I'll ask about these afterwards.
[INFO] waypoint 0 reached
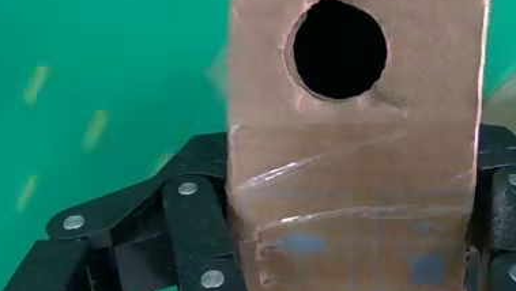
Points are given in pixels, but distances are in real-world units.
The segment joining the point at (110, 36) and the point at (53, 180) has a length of 4.9 inches.
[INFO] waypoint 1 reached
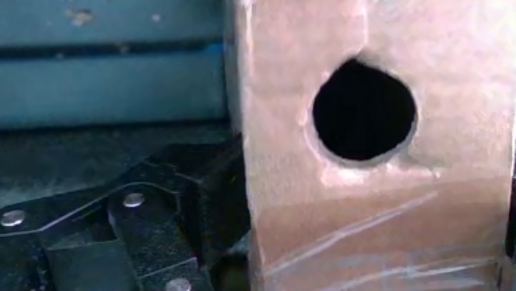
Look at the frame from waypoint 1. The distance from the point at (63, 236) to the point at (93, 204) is 0.3 inches.
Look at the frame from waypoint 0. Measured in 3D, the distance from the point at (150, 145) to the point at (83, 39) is 4.0 inches.
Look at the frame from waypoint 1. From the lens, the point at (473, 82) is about 4.0 inches away.
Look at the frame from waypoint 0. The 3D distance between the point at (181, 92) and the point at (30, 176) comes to 5.4 inches.
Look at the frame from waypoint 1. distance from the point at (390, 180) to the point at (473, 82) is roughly 0.9 inches
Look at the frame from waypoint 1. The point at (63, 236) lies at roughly 4.4 inches from the camera.
